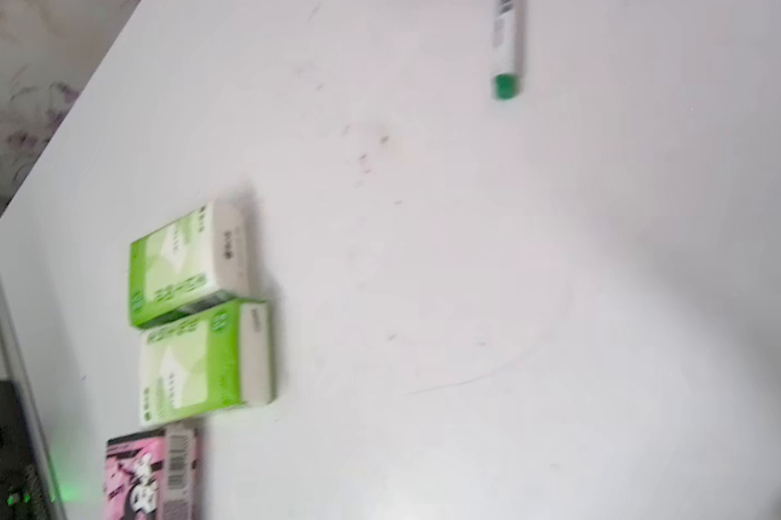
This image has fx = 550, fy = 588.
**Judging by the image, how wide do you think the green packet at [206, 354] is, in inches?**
It's about 1.9 inches across.

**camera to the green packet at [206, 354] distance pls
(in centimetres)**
It's 27.8 centimetres away.

